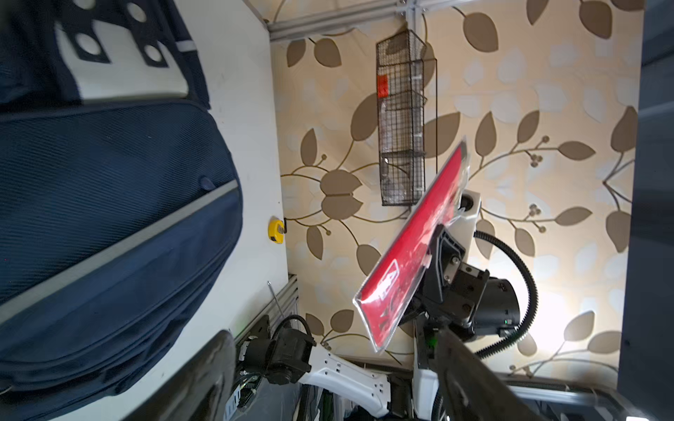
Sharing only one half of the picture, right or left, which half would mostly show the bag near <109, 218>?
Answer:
Left.
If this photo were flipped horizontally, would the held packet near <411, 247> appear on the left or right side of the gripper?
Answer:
Left.
